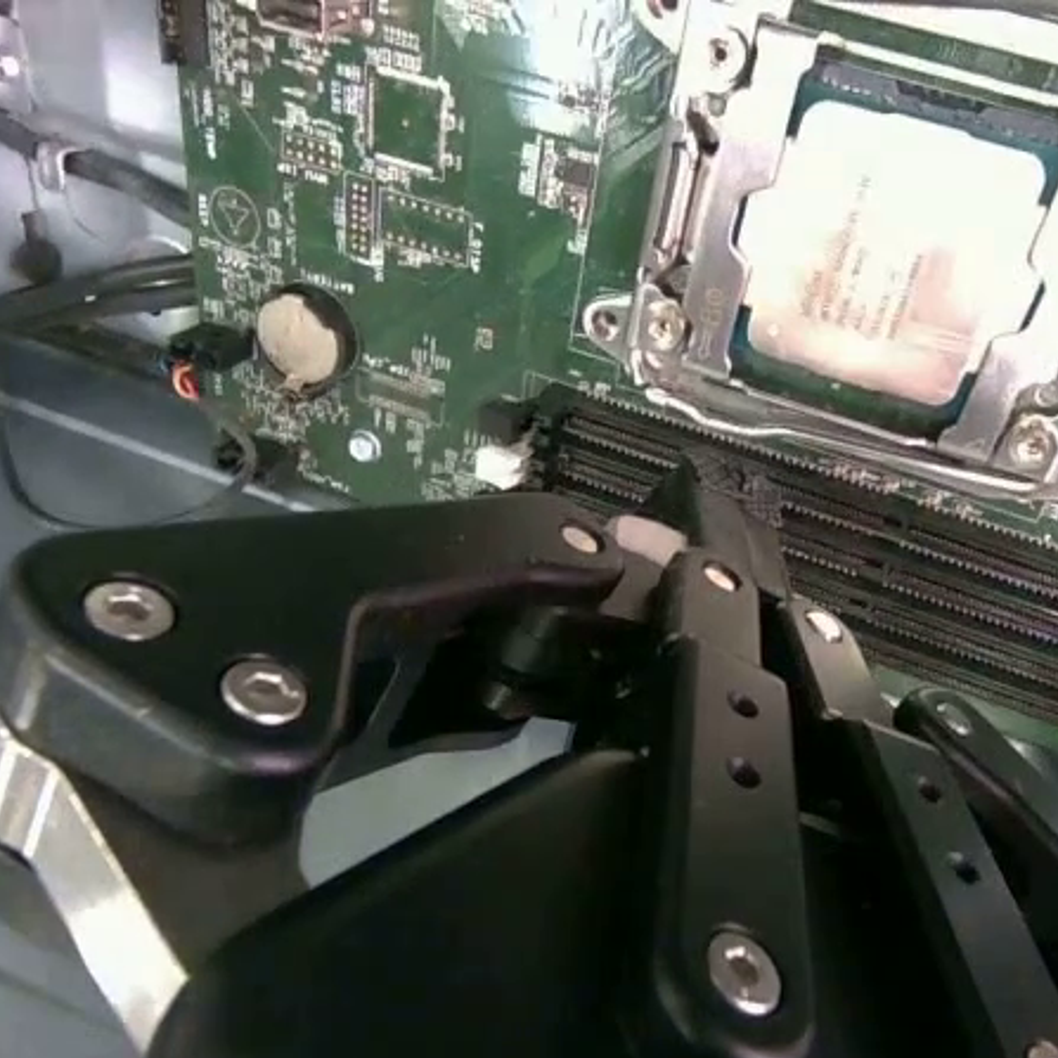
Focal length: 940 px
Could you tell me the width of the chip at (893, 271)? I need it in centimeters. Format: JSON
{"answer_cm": 5}
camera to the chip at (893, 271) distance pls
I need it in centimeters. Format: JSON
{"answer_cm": 15}
